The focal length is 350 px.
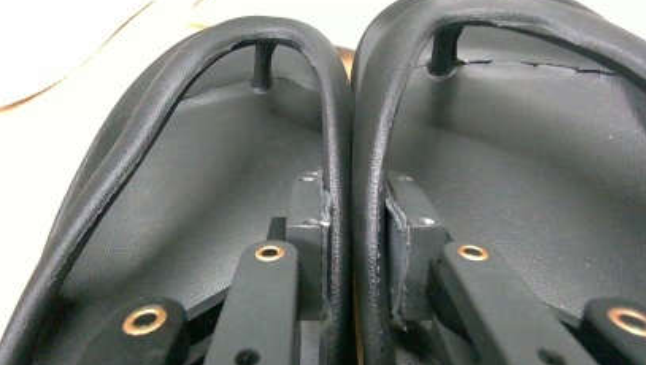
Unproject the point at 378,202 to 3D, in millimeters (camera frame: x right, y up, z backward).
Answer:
(14, -5, -84)

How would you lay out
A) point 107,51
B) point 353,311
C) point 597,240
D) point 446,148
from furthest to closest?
point 107,51, point 446,148, point 597,240, point 353,311

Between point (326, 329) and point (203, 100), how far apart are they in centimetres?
16.3

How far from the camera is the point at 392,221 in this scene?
0.265 feet

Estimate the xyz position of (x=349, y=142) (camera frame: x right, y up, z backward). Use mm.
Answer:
(8, 12, -104)

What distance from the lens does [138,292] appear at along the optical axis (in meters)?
0.132

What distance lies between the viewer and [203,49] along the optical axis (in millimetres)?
139

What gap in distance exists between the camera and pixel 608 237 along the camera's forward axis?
0.112 m

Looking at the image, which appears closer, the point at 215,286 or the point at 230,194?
the point at 215,286

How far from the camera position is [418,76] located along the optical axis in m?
0.181

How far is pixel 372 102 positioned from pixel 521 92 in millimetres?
117

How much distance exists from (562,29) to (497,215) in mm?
63

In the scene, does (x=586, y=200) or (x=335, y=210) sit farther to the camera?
(x=586, y=200)

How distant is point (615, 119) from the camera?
160mm

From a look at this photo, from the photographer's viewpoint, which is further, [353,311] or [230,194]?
[230,194]

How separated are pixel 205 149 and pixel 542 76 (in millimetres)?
178

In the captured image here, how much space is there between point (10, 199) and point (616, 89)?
0.394m

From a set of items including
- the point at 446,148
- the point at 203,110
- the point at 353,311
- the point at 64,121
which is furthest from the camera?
the point at 64,121

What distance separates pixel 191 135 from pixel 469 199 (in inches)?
5.63

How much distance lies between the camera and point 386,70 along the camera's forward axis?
9.5cm

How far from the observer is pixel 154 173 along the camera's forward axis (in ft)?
0.580

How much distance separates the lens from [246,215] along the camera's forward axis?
153mm

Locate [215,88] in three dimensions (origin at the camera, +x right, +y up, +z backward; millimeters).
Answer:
(-64, 56, -205)
